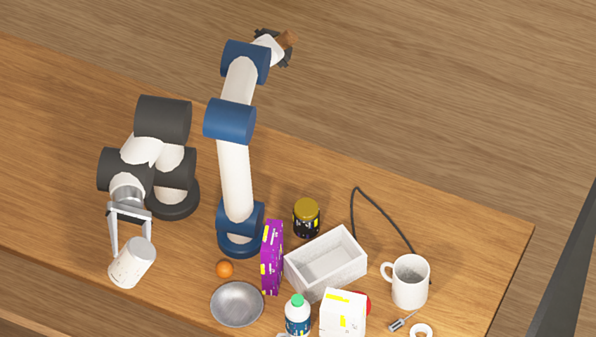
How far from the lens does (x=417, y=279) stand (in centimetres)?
466.2

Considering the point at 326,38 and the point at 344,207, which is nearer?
the point at 344,207

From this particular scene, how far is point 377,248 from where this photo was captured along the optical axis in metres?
4.732

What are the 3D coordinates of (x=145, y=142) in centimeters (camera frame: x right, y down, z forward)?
(-35.6, -6.0, 452.6)

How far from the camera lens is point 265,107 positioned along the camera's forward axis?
593.4cm

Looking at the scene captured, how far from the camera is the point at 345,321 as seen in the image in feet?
14.591

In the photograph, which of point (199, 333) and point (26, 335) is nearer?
point (26, 335)

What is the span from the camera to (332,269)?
469.5cm

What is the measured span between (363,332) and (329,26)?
176.2 cm

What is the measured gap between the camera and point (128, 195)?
4.503 metres

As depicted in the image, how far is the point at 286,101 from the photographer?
5945mm

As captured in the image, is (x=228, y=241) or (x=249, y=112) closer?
(x=249, y=112)

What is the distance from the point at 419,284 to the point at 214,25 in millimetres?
1818

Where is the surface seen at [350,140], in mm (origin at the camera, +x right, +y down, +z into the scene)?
(158, -84, 5858)

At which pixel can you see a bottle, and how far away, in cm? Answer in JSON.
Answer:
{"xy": [297, 316], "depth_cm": 450.8}

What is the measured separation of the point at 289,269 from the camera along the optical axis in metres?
4.625

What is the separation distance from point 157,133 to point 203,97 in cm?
145.7

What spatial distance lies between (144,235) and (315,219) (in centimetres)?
44.4
